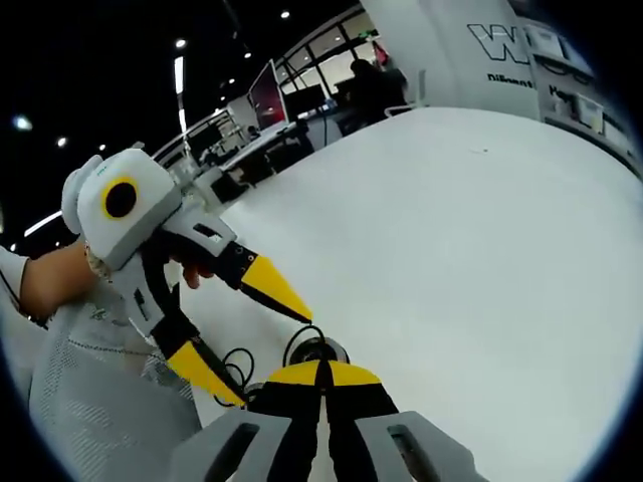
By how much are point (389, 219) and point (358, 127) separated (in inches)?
74.86

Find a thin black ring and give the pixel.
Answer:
(299, 340)

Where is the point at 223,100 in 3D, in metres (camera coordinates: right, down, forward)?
(-2.300, -3.527, 3.490)

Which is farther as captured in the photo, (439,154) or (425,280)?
(439,154)

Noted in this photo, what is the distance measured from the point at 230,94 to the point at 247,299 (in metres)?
5.286

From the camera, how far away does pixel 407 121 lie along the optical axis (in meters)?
0.585

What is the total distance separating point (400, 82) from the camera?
1416 mm

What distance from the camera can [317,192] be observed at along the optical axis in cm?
36.7

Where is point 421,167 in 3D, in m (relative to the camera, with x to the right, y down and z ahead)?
(0.163, -0.148, 0.308)

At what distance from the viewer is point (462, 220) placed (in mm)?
194

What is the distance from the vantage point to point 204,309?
247mm

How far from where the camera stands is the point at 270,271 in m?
0.125

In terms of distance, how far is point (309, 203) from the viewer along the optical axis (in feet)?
1.134

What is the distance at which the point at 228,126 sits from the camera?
3.830 metres

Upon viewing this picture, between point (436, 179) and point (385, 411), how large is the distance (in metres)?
0.305

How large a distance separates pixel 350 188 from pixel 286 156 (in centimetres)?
220.2

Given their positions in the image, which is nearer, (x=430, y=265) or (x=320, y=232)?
(x=430, y=265)

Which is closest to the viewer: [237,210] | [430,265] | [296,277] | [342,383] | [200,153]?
[342,383]
